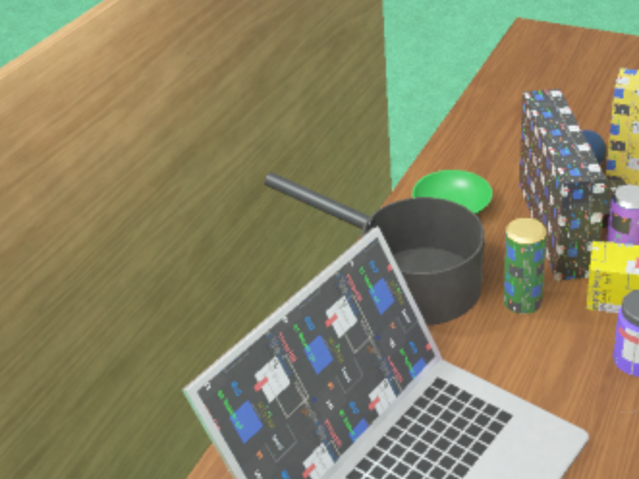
the box at (634, 273) distance from viewpoint: 1.27 m.
camera depth of the surface at (338, 271): 1.16 m.
camera-nearest of the can at (524, 265) and the surface at (128, 174): The can at (524, 265).
the surface at (495, 458) camera distance: 1.14 m.
Euclidean the box at (634, 273)–the surface at (500, 348): 0.20 m.
the laptop at (379, 447) camera distance: 1.16 m.
